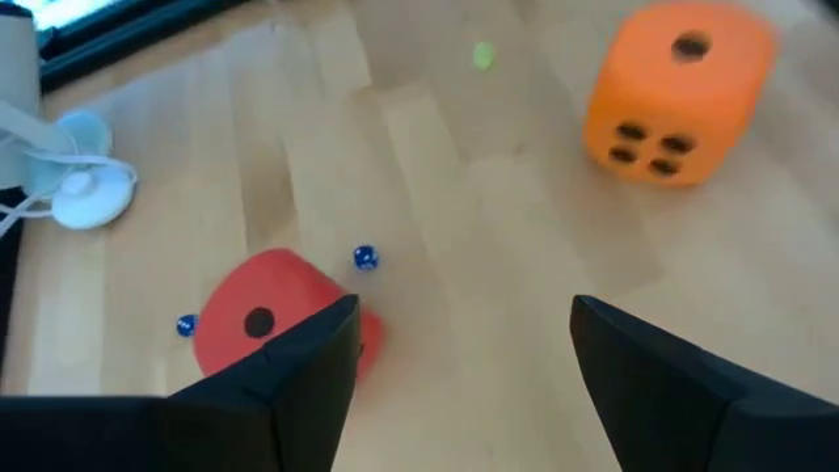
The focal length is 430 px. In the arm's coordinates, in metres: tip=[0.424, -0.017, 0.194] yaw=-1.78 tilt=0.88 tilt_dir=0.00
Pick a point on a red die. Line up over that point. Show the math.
Red die: pixel (262, 321)
Where the gripper would land: (515, 410)
Error right in the image ≈ -0.125 m
Error up in the image ≈ 0.038 m
Image right, in the arm's axes = (cos(yaw), sin(yaw)) = (cos(-1.78), sin(-1.78)) = (-0.208, -0.978)
Image up, in the arm's axes = (-sin(yaw), cos(yaw)) = (0.978, -0.208)
Move = error right × image right + error up × image up = -0.125 × (-0.208, -0.978) + 0.038 × (0.978, -0.208) = (0.063, 0.114) m
Target = tip + move = (0.424, -0.017) + (0.063, 0.114) = (0.487, 0.097) m
Length of the move = √(0.063² + 0.114²) = 0.130 m
Lined up to begin with (within 0.02 m)? 0.130 ≥ 0.02, so no
